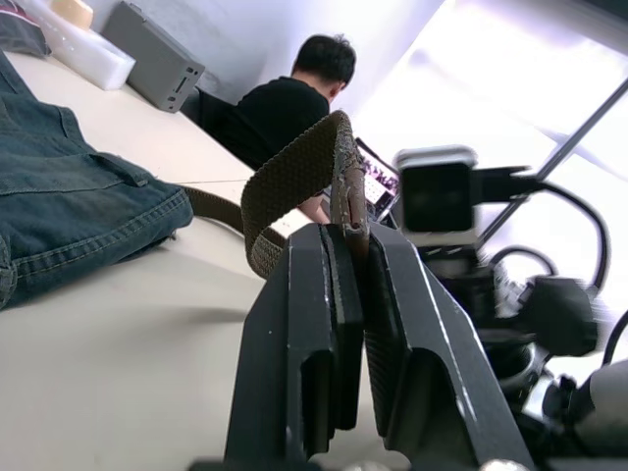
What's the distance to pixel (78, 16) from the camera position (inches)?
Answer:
Roughly 23.8 inches.
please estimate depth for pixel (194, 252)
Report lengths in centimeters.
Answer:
Pixel (194, 252) sits about 36.1 centimeters away.
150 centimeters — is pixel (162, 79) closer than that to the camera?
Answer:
Yes
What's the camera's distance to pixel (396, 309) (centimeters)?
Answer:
Its depth is about 6.4 centimeters.
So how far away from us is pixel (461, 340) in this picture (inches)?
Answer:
Its depth is about 2.4 inches.
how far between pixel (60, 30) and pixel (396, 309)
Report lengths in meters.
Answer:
About 0.674 meters.
